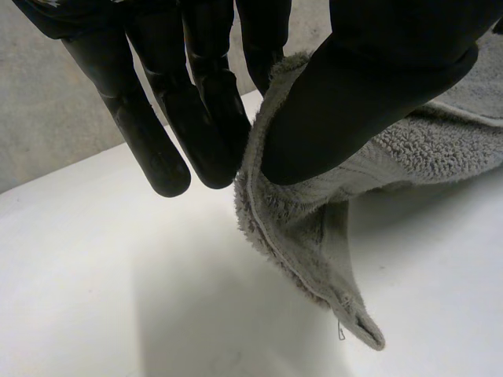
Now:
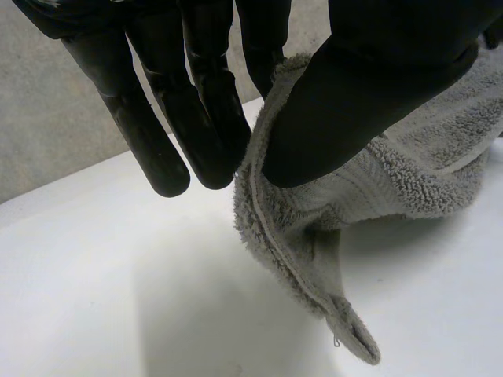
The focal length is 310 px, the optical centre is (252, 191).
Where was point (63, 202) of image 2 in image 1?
[61, 192]
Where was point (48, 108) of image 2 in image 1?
[45, 98]
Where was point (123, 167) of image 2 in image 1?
[122, 159]
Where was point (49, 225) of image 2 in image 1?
[47, 216]
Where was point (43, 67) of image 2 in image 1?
[40, 56]
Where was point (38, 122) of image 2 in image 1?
[35, 112]
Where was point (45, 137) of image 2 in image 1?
[43, 127]
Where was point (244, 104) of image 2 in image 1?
[244, 96]
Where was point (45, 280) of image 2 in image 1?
[42, 270]
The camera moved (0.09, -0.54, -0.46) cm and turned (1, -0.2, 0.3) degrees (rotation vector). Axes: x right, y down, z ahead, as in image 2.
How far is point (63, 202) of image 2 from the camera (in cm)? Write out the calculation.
In image 1: (61, 192)
Lens distortion: small
Without the rotation = (61, 192) rotated by (-1, 0.2, -0.3) degrees = (62, 198)
Disparity in y = 198 - 202 = -4 px, too small to triangulate
Depth ~ 52.0 cm
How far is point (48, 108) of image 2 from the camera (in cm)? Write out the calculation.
In image 1: (45, 98)
Lens distortion: small
Without the rotation = (45, 98) rotated by (-1, 0.2, -0.3) degrees = (47, 105)
Disparity in y = 105 - 108 = -3 px, too small to triangulate
Depth ~ 56.6 cm
